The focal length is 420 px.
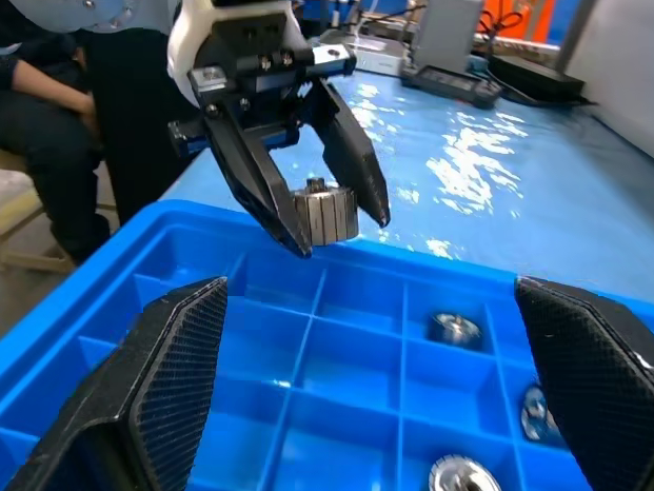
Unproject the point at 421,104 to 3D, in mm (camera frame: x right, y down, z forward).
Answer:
(169, -250, 735)

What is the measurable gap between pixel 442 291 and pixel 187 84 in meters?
0.189

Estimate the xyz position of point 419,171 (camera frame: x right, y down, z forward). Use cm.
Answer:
(11.3, -9.0, 50.4)

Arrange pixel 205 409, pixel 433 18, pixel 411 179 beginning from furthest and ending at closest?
pixel 433 18, pixel 411 179, pixel 205 409

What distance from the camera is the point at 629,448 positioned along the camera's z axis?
6.4 cm

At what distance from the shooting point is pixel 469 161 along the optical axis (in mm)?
552

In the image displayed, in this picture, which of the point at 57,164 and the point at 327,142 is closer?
the point at 327,142

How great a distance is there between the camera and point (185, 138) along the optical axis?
0.627ft

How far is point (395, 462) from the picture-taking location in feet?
0.608

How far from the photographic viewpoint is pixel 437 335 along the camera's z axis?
256mm

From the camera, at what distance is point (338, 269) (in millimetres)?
266

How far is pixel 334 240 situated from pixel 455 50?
2.673 feet

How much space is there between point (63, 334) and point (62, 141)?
0.899 meters

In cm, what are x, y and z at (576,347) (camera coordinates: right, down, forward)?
(4.7, 1.9, 7.7)

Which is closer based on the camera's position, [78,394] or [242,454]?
[78,394]

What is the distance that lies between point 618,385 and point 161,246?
0.254 m

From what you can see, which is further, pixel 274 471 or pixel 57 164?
pixel 57 164

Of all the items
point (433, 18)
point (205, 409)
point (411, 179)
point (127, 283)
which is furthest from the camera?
point (433, 18)

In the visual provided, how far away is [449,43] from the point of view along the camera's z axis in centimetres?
84.7

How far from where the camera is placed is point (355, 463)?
0.200m

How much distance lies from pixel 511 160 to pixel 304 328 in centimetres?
46.9

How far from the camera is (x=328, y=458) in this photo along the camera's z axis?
200 millimetres

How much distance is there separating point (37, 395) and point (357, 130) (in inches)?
7.40
